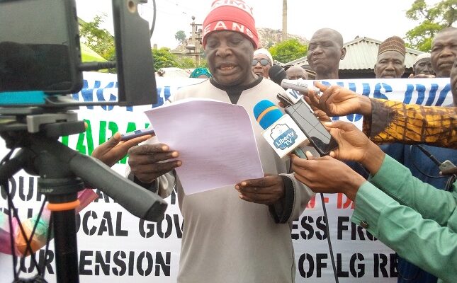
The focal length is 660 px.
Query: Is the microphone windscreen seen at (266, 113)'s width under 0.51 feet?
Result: Yes
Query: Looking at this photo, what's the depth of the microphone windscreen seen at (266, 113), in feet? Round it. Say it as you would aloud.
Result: Six feet
